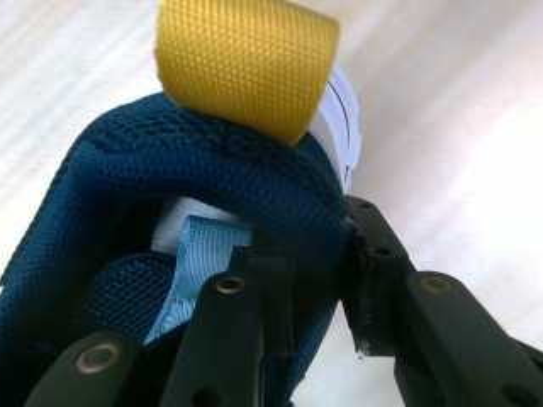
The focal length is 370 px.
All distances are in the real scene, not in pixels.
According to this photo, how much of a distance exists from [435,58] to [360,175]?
0.197 ft

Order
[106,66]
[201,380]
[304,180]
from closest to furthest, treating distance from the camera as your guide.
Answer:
[201,380]
[304,180]
[106,66]

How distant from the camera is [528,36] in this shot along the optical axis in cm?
15.9

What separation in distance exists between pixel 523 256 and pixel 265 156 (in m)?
0.162

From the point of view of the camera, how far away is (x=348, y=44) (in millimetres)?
156

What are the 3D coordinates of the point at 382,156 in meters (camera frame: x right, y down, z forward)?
(0.050, -0.021, 0.165)

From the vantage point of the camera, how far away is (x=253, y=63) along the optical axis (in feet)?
0.232

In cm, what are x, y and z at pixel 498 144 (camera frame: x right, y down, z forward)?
(10.5, -2.7, 16.7)

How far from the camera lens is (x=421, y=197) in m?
0.169

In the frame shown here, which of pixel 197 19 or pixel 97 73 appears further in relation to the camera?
pixel 97 73

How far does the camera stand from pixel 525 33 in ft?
0.521

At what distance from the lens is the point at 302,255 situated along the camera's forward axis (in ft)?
0.271

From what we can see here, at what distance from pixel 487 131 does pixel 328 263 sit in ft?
0.415

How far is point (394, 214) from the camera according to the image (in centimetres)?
17.0

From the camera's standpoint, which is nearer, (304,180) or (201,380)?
(201,380)

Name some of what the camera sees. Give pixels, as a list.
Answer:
- light blue strip (190, 263)

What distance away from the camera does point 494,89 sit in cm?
16.2

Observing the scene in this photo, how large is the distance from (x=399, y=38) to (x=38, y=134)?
160mm
